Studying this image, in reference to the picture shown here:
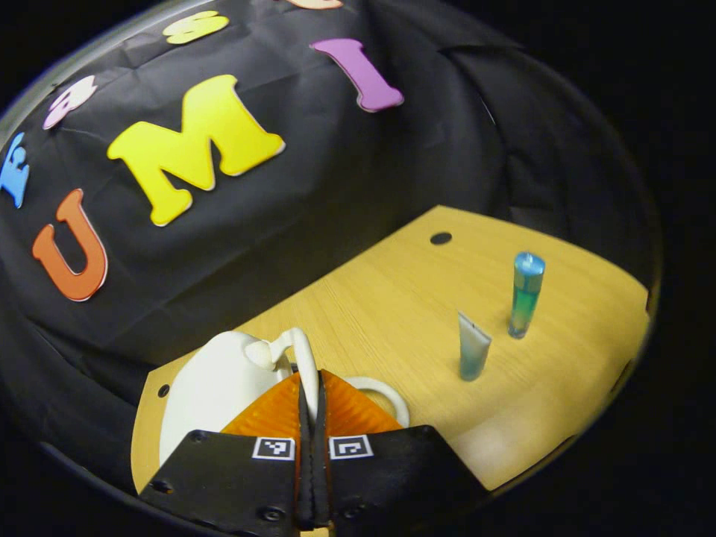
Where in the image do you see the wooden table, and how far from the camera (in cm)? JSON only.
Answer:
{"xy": [389, 298], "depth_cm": 42.5}

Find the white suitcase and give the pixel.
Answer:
(214, 388)

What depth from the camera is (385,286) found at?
45.6 centimetres

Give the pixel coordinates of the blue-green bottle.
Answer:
(524, 294)

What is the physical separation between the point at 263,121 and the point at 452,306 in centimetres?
51.1

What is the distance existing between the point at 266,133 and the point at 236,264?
0.32m

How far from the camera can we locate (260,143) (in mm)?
373

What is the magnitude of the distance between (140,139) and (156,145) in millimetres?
52

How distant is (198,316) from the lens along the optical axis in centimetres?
46.2

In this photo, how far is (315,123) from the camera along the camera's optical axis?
39.8 centimetres

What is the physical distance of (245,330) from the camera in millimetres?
498

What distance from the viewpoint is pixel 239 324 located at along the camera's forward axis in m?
0.52

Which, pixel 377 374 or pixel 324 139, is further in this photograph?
pixel 324 139

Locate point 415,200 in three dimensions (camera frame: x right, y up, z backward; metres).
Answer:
(0.153, 0.197, -0.579)

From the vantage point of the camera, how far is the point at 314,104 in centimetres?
37.8

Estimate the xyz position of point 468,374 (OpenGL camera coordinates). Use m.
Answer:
(0.130, -0.131, -0.221)

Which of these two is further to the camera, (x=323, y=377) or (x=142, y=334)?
(x=142, y=334)

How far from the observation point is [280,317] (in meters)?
0.50

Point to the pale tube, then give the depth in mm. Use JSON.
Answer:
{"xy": [472, 345], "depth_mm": 180}

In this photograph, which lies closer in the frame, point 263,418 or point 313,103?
point 263,418

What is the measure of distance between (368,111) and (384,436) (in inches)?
23.25
